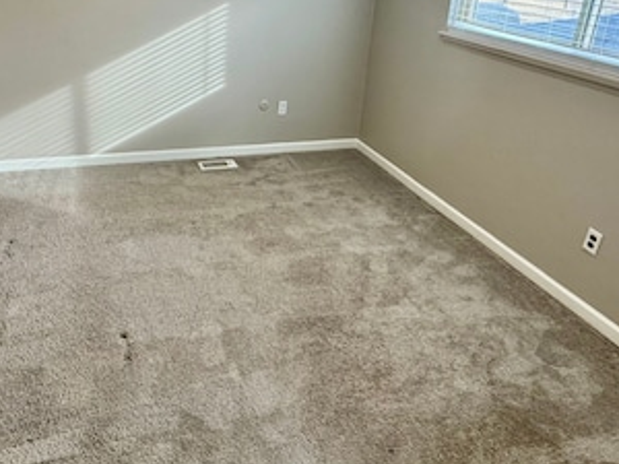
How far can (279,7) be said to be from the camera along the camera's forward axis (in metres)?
3.63

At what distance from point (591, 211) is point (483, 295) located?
624 millimetres

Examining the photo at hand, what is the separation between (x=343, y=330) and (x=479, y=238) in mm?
1226

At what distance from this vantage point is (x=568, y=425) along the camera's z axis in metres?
2.13

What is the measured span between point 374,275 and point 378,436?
0.97 meters

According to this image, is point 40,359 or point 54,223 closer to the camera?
point 40,359

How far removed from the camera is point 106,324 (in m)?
2.26

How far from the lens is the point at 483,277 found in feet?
9.57

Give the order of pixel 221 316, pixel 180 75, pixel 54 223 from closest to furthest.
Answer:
1. pixel 221 316
2. pixel 54 223
3. pixel 180 75

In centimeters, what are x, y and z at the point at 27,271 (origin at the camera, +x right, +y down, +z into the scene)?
(-136, 18, 250)

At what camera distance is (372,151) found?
4271 mm

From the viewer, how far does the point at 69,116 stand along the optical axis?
11.2 ft

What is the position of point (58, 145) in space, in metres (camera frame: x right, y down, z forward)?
(-1.75, -0.60, 3.49)

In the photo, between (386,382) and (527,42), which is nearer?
(386,382)

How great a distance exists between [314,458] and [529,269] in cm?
165

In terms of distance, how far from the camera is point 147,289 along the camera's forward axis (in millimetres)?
2495

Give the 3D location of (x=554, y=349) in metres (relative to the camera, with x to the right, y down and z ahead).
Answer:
(1.01, 0.46, 2.49)

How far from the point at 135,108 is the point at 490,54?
91.7 inches

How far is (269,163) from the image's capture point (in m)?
3.98

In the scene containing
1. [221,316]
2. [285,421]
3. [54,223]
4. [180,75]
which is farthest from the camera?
[180,75]

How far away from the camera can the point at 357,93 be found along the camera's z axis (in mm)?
4246

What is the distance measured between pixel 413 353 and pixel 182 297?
3.34 ft

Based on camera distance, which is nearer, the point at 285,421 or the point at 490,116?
the point at 285,421
